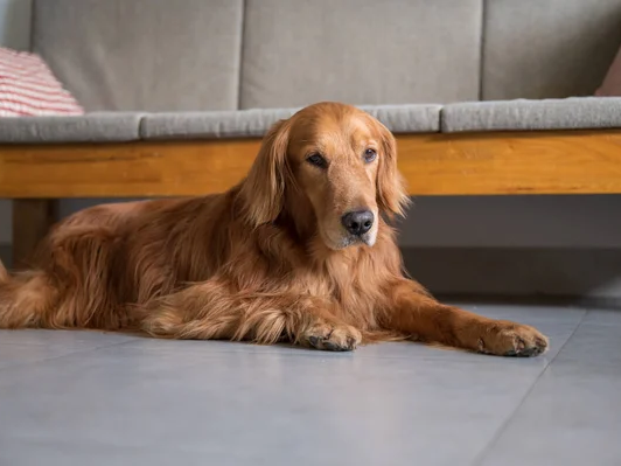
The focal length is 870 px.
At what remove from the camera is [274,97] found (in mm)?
3719

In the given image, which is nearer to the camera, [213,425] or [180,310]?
[213,425]

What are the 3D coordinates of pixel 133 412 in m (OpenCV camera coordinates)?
(-0.25, 0.26, 1.25)

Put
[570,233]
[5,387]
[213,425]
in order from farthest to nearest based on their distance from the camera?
[570,233] → [5,387] → [213,425]

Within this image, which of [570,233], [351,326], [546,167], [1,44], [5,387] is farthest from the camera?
[1,44]

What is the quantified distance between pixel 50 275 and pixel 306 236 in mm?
803

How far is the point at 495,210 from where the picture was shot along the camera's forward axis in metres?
3.56

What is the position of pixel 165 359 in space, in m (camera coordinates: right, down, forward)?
(-0.29, 0.25, 1.74)

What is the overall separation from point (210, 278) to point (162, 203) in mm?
460

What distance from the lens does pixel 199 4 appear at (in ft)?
12.6

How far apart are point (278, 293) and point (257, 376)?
1.80 feet

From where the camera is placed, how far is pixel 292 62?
3719 mm

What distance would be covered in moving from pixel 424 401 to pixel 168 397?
0.40 meters

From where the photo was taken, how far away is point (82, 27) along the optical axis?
395cm

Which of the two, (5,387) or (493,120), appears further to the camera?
(493,120)

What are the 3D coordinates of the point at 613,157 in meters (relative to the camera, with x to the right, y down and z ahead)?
(0.85, -0.21, 2.43)

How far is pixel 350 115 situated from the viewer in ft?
6.79

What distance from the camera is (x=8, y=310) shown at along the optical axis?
91.3 inches

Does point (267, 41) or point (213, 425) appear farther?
point (267, 41)

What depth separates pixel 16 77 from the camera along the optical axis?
3.34 meters

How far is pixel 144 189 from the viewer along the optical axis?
109 inches

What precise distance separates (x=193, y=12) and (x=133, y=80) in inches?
15.7

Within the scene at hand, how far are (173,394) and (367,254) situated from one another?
34.4 inches
